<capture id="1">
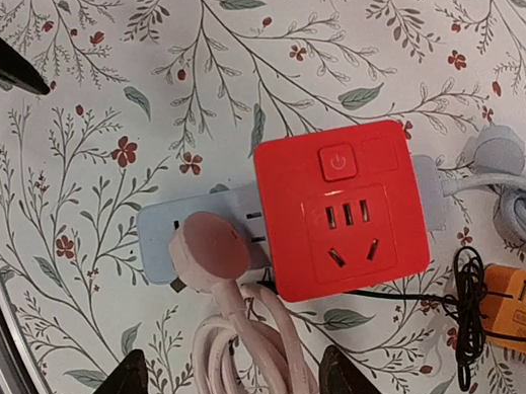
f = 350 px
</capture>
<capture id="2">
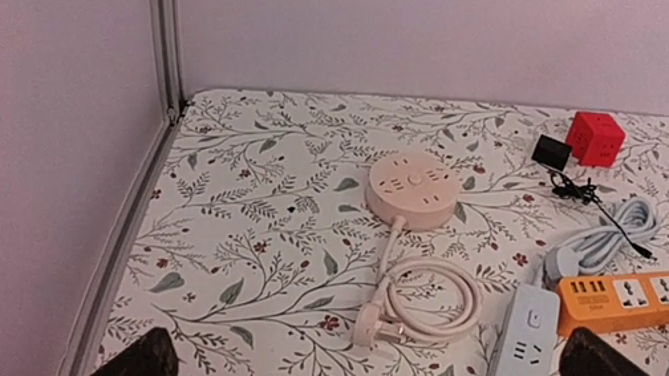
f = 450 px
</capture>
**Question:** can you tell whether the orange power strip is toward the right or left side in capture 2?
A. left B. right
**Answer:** B.

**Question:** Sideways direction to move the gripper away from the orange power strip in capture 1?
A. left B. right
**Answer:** A.

